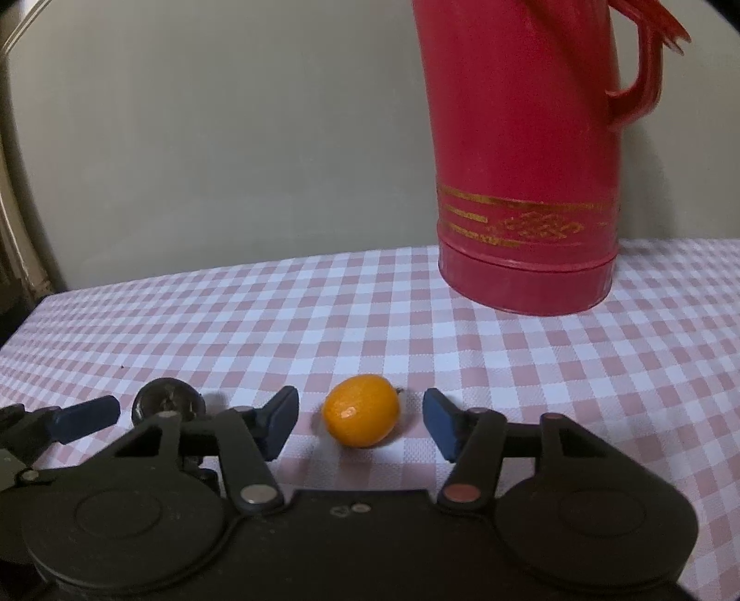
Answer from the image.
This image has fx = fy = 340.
What is the direct line distance between the orange fruit seen at (362, 418) and the surface at (549, 162)?
a: 29.0 centimeters b: 90.0 centimeters c: 16.5 centimeters d: 51.1 centimeters
Answer: c: 16.5 centimeters
how far is it the surface at (400, 444) to the surface at (213, 258)
a: 33.9 centimeters b: 17.6 centimeters
Answer: a: 33.9 centimeters
What distance is the orange fruit seen at (362, 418) from the camera at?
a: 7.7 centimeters b: 13.9 centimeters c: 4.2 centimeters
Answer: b: 13.9 centimeters
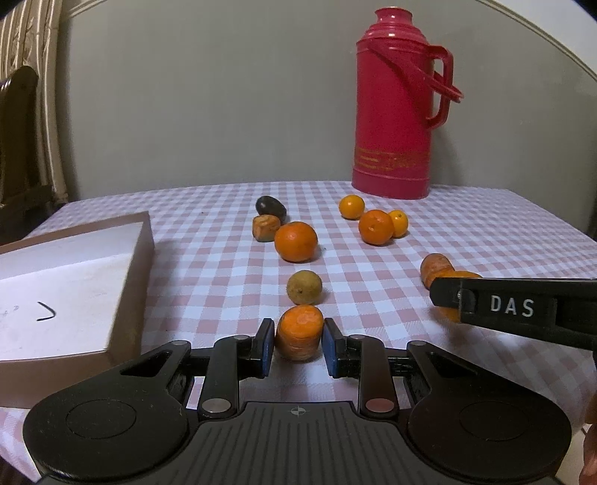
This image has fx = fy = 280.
What is the direct line distance between the brownish chunk seen at (266, 228) and the open brown cardboard box seen at (138, 269)?
a: 21.0 centimeters b: 14.1 centimeters
Answer: b: 14.1 centimeters
how far is it the worktop seen at (485, 231) to the dark round fruit seen at (271, 206)
a: 30.0 centimeters b: 14.5 centimeters c: 43.1 centimeters d: 20.9 centimeters
Answer: a: 30.0 centimeters
What distance is the surface at (113, 285) from the camera at?
a: 5.4 centimeters b: 21.9 centimeters c: 10.8 centimeters
Answer: b: 21.9 centimeters
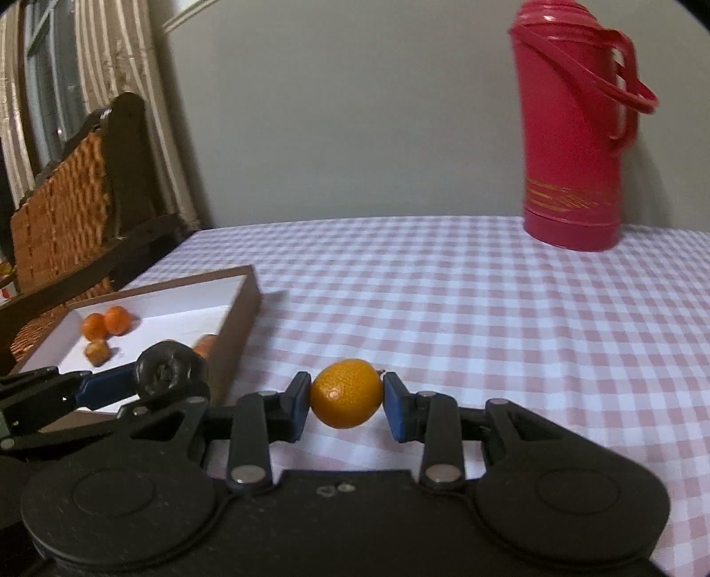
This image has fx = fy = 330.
What is the direct line distance between the orange fruit seen at (346, 393) and the box seen at (235, 320)?
a: 37.5 centimeters b: 26.5 centimeters c: 18.6 centimeters
Answer: c: 18.6 centimeters
how far is it the surface at (274, 402) to the surface at (319, 458)
a: 4.3 centimeters b: 2.8 centimeters c: 6.8 centimeters d: 10.6 centimeters
Answer: d: 10.6 centimeters
What distance is the orange fruit seen at (346, 393) from the camera at?
a: 12.4 centimeters b: 18.8 centimeters
Answer: a: 12.4 centimeters
